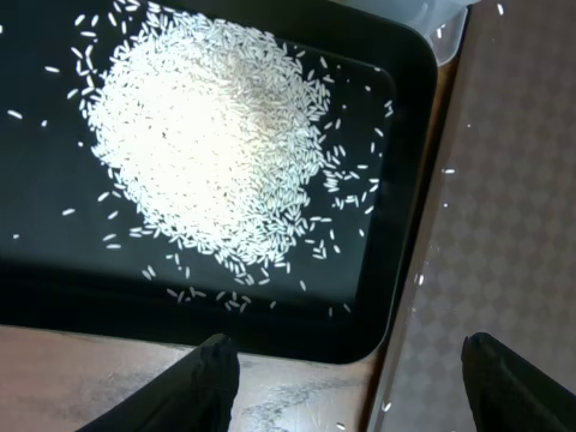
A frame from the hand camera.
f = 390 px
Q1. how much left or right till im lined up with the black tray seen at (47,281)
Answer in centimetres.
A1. From here, 16.7 cm to the left.

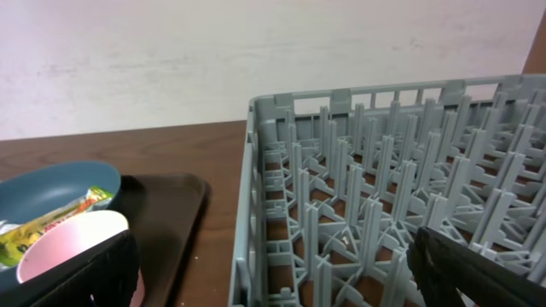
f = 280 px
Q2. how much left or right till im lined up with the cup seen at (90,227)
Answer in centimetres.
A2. From here, 16.4 cm to the left.

